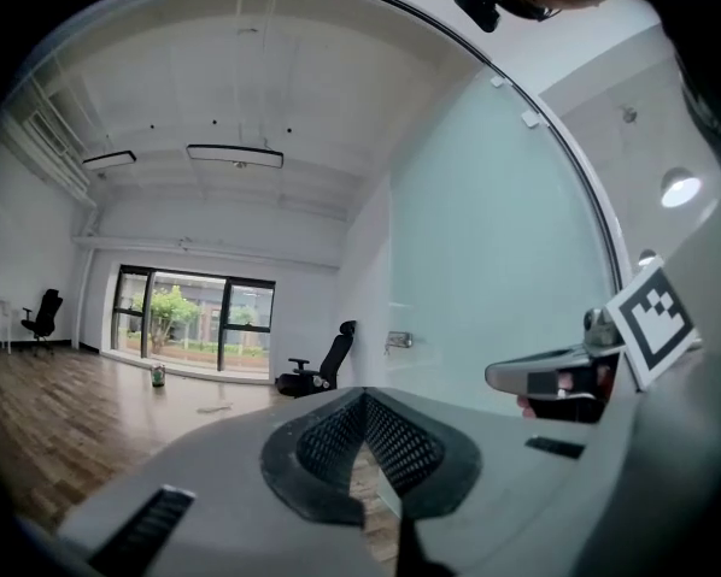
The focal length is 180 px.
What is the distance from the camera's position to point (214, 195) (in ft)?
8.561

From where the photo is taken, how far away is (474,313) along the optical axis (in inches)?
22.10

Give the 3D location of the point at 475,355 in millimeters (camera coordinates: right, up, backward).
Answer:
(387, -225, -529)

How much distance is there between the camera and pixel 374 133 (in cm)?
189.3

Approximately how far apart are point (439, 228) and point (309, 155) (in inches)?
96.62

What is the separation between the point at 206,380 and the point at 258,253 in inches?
89.71

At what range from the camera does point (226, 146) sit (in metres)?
1.461

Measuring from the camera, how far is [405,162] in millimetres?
1058

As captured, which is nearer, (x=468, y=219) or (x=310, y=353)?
(x=468, y=219)

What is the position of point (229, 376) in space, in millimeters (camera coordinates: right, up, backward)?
(-2203, -1467, -2484)

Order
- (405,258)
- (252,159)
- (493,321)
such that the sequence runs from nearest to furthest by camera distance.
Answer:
(493,321), (405,258), (252,159)

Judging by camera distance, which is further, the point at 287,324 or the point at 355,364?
the point at 287,324

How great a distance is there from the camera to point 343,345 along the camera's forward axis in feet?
6.207

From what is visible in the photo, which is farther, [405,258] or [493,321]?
[405,258]

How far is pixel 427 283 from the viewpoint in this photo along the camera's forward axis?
794mm

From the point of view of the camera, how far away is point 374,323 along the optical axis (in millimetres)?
1576

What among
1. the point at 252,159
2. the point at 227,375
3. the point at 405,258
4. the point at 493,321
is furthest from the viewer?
the point at 227,375

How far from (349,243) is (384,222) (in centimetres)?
117.7

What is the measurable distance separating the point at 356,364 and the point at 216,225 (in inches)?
126.34

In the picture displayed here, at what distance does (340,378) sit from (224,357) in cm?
219.1

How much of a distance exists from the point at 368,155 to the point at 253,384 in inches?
154.22

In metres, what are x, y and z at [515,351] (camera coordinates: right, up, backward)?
(0.442, -0.176, -0.410)

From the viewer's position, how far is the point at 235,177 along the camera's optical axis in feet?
8.109
